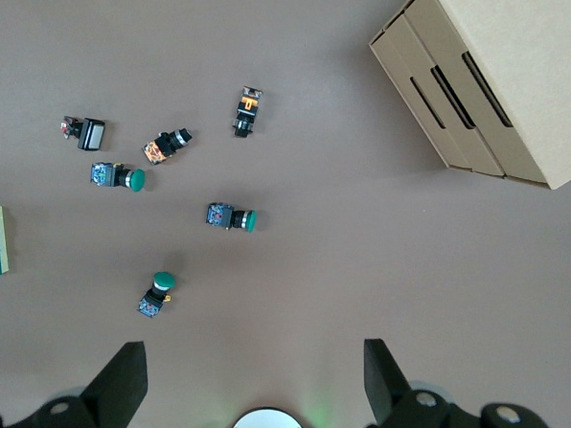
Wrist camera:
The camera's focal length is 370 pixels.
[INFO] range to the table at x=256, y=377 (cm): 70.8
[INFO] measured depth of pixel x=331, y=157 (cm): 61.9
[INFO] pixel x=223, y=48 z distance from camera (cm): 58.1
